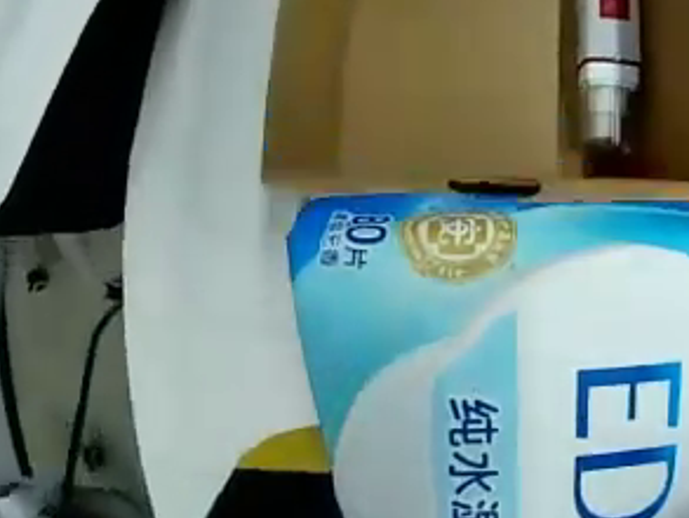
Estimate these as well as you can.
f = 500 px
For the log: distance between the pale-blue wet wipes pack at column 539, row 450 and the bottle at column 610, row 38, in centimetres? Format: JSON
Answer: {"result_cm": 19.4}
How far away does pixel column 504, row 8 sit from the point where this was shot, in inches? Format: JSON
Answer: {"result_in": 8.7}
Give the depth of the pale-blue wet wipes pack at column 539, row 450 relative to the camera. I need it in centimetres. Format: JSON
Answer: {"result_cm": 6.5}
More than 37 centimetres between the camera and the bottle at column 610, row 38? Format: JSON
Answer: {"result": false}
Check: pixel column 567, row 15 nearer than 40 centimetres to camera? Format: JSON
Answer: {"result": true}
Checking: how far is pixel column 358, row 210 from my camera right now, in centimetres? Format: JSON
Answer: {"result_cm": 8.6}
